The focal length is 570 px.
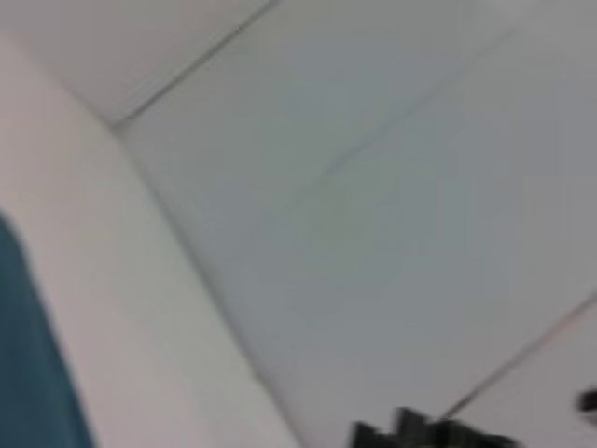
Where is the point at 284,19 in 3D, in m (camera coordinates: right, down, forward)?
(-0.015, -0.381, 1.043)

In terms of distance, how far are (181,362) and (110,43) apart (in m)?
0.651

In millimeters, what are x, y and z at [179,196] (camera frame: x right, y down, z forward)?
(-191, -53, 963)

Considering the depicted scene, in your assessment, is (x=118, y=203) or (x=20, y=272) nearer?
(x=20, y=272)

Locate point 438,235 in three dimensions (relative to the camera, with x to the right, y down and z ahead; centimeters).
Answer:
(19.8, 1.1, 76.8)

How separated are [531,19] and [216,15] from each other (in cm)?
54.5

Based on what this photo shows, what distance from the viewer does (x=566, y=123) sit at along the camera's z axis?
2.526 ft

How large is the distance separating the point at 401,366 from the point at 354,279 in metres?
0.134

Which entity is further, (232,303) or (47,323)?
(232,303)

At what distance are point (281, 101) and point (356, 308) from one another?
0.395m

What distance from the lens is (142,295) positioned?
0.599m

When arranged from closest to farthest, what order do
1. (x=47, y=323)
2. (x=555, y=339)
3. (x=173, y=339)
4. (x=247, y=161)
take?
(x=47, y=323), (x=173, y=339), (x=555, y=339), (x=247, y=161)

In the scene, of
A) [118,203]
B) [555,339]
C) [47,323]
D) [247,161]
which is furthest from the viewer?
[247,161]

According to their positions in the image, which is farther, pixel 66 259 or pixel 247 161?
pixel 247 161

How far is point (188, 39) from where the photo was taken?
106.7 cm

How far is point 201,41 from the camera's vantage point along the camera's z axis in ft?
3.546

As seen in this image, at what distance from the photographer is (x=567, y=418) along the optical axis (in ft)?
2.073

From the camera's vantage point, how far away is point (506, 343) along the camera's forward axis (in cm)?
68.4

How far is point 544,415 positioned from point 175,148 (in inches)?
27.79

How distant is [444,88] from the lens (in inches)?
33.88

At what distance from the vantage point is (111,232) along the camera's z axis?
0.656m

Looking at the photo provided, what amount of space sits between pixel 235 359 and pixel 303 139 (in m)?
0.370

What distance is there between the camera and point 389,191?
2.696 feet
